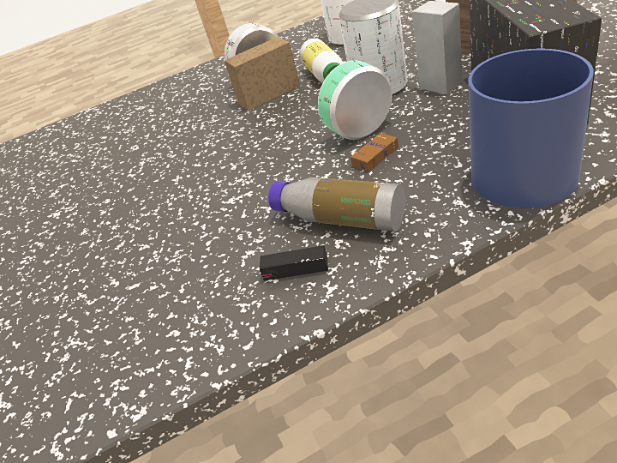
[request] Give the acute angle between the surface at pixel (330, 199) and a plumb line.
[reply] Roughly 46°.
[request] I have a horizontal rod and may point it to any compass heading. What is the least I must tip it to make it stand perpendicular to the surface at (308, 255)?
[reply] Roughly 89°.
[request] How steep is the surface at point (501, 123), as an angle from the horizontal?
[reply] Roughly 90°.
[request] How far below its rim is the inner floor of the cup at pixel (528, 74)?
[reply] Roughly 0.10 m.
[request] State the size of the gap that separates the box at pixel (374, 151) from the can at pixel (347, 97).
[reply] Roughly 0.02 m.
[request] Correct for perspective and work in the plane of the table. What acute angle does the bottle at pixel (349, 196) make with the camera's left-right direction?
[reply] Roughly 24°.
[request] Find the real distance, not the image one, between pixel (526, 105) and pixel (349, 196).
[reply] Roughly 0.16 m.
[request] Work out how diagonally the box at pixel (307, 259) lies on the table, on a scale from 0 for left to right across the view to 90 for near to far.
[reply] Roughly 0°.
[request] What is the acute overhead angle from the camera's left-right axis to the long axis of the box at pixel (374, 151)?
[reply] Roughly 45°.
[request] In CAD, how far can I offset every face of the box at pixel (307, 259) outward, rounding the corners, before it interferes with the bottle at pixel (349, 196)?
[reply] Roughly 0.03 m.
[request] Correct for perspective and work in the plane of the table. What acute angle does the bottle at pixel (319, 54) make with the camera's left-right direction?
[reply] Roughly 72°.
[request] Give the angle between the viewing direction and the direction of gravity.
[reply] Roughly 51°.
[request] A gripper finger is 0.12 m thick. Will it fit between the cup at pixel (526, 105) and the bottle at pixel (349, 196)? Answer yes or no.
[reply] No.
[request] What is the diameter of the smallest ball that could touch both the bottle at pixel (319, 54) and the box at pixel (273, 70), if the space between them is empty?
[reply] Roughly 0.02 m.
